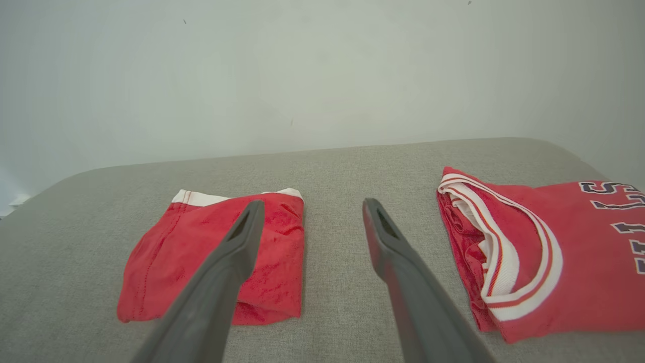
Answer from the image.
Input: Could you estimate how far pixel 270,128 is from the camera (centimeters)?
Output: The depth is 63.8 centimeters.
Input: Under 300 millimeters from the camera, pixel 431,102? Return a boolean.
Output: False
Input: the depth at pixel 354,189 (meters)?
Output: 0.333 meters or so.
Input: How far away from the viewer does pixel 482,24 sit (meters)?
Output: 0.467 meters, roughly.
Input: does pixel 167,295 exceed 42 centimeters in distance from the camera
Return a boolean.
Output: False
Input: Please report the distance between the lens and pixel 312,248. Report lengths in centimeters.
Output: Depth: 26.2 centimeters.
